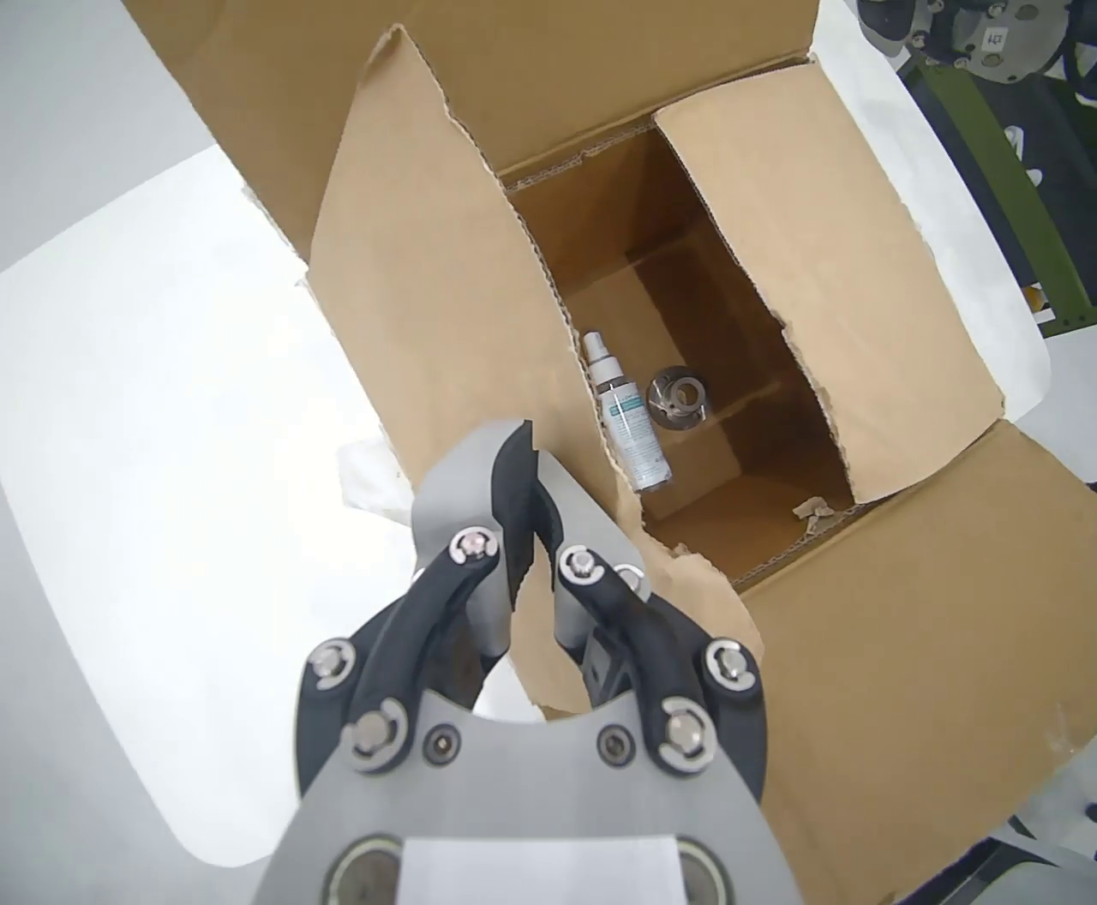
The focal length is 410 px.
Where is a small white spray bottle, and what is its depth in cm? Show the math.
Position in the image: (626, 419)
Edge pixels: (593, 332), (653, 489)
Apparent span = √((653 - 593)² + (489 - 332)²) = 168 px
Real span ≈ 13.8 cm
Depth = focal length · real span / apparent span = 410 · 13.8 / 168 = 33.7 cm
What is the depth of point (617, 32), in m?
0.177
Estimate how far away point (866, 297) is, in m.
0.212
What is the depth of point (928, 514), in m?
0.190
